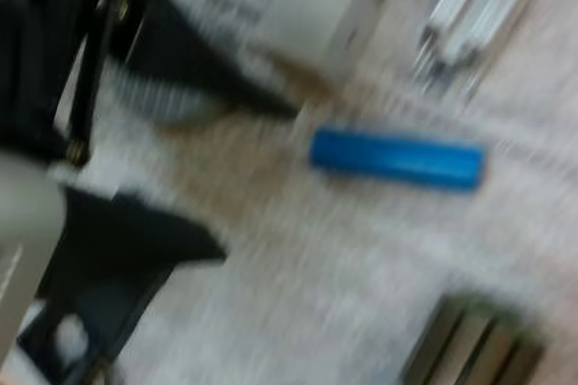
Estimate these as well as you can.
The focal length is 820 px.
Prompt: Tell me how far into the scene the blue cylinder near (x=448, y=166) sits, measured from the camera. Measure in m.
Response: 0.31

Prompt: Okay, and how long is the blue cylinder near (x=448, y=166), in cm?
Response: 6

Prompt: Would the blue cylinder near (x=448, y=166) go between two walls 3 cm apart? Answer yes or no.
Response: yes

